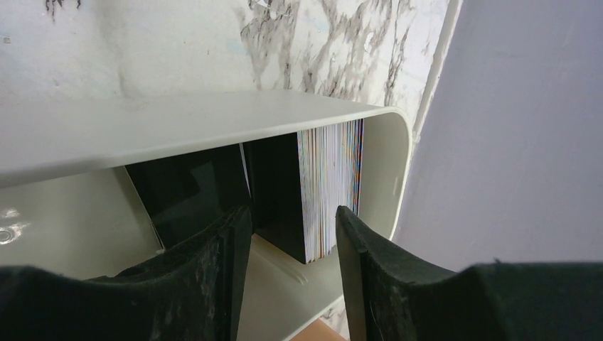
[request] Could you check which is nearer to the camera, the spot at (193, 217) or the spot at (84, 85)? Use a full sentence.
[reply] Between the spot at (193, 217) and the spot at (84, 85), the lens is nearest to the spot at (84, 85).
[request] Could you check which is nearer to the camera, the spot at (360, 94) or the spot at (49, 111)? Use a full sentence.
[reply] Between the spot at (360, 94) and the spot at (49, 111), the lens is nearest to the spot at (49, 111).
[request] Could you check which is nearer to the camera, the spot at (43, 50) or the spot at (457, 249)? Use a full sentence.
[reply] Between the spot at (43, 50) and the spot at (457, 249), the lens is nearest to the spot at (43, 50).
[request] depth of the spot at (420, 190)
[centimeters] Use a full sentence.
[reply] Along the camera's viewing axis, the spot at (420, 190) is 39.8 centimeters out.
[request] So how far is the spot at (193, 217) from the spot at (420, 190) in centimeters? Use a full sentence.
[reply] A string stretched from the spot at (193, 217) to the spot at (420, 190) would measure 32.0 centimeters.
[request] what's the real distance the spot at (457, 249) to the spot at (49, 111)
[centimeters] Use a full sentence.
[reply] The distance from the spot at (457, 249) to the spot at (49, 111) is 39.3 centimeters.
